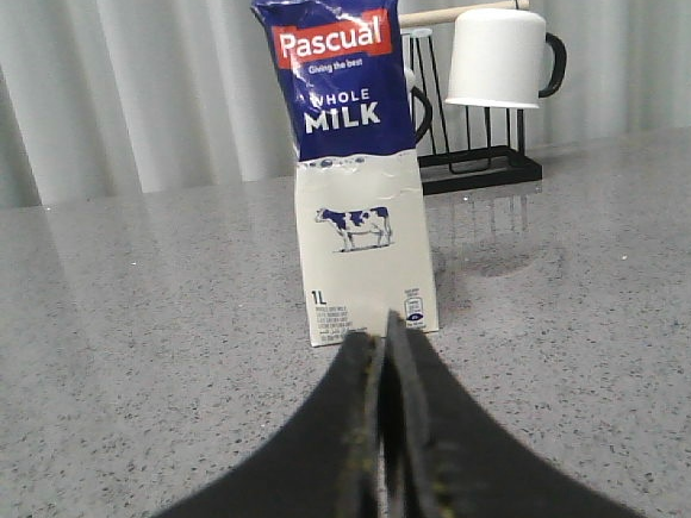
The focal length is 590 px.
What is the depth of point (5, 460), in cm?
27.3
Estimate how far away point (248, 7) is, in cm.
71.0
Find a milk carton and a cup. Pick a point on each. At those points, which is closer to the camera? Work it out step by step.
Milk carton: at (331, 29), depth ≈ 27.6 cm
Cup: at (498, 43), depth ≈ 54.1 cm
Comparison: 27.6 < 54.1
Answer: milk carton
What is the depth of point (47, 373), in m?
0.346
